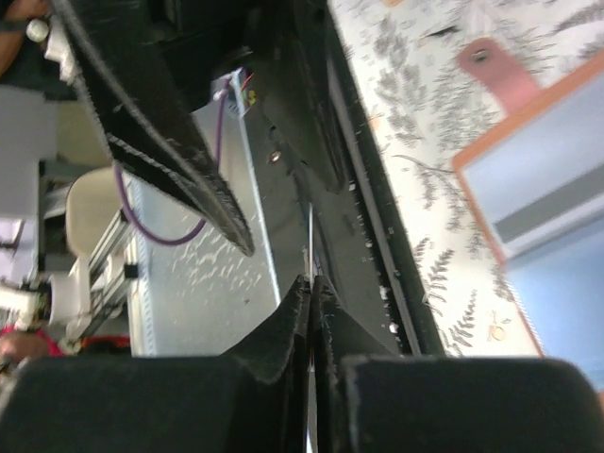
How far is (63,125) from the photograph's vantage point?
7.049 ft

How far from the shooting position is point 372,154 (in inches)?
12.40

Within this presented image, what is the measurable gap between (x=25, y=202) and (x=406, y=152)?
2239mm

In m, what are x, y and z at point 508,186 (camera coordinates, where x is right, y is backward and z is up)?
(0.116, -0.224, 0.022)

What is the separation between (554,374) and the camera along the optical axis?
32 mm

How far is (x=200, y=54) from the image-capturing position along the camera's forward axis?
0.178 meters

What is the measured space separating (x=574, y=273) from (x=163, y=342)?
0.559 m

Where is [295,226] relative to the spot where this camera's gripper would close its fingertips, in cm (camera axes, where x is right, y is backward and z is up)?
(-0.9, -22.8, 2.0)

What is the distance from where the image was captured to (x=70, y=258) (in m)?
1.954

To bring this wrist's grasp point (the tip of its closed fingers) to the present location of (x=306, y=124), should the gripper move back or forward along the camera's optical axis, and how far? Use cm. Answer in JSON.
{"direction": "forward", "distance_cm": 4.1}

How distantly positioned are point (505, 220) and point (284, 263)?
8.34 inches

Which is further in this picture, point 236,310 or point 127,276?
point 127,276

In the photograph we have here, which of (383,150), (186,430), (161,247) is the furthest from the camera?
(161,247)

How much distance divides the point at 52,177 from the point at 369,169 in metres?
2.206

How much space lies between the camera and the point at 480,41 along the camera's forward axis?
0.752 ft

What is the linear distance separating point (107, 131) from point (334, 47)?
0.808 ft

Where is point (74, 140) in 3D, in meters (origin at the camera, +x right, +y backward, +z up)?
(-1.195, -2.174, 0.453)

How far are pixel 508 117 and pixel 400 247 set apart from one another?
11.0 centimetres

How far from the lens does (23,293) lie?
34.38 inches

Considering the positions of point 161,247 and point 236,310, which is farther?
point 161,247

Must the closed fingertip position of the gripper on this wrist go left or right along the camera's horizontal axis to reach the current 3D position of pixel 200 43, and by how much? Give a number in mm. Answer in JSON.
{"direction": "left", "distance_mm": 46}

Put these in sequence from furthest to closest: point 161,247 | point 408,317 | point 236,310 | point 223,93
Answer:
point 161,247 > point 223,93 > point 236,310 > point 408,317

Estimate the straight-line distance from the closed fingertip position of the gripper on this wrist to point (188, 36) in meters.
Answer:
0.109

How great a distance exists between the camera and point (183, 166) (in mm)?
158

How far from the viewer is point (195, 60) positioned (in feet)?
0.590

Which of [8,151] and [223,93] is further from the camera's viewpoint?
[8,151]

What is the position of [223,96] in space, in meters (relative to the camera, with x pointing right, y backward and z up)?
(-0.095, -0.499, 0.157)
